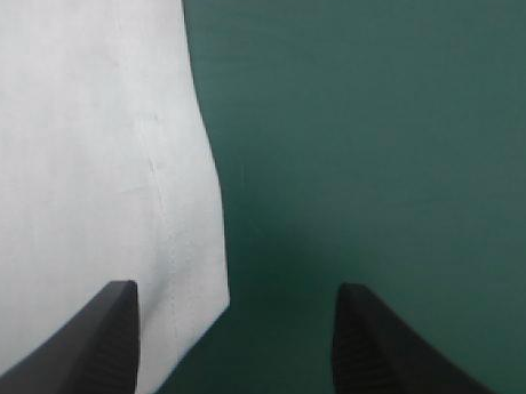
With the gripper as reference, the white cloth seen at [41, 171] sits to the left.
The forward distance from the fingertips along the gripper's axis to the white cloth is 6.0 cm.
